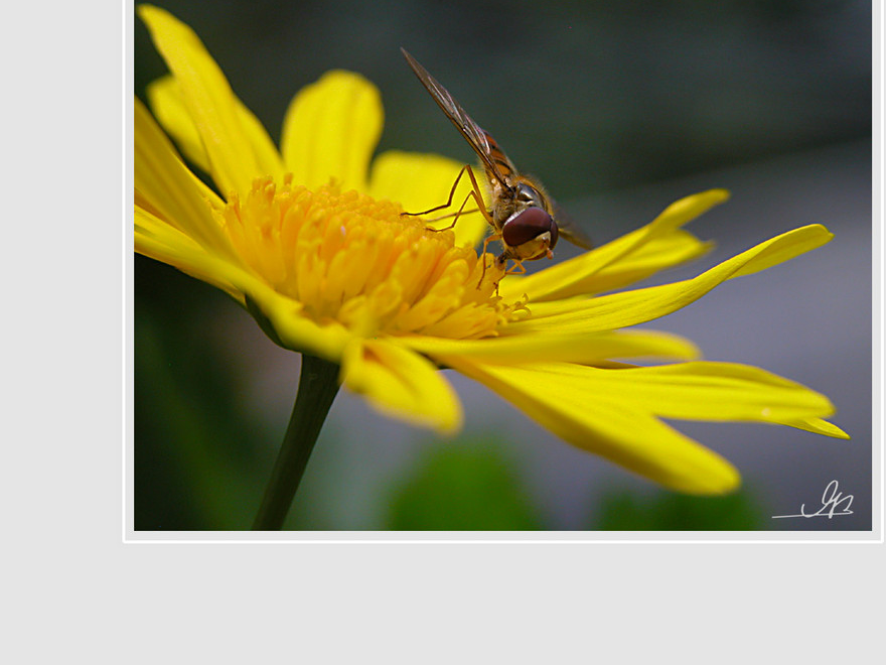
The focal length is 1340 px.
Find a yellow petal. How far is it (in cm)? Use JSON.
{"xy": [665, 294], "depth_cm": 8.8}
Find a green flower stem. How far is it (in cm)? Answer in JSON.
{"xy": [298, 440], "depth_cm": 7.9}
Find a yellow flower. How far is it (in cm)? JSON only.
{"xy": [431, 278], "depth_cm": 8.4}
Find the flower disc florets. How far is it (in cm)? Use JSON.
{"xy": [362, 262], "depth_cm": 8.0}
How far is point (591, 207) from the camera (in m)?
0.130
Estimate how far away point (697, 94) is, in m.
0.120
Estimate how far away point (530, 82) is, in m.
0.120
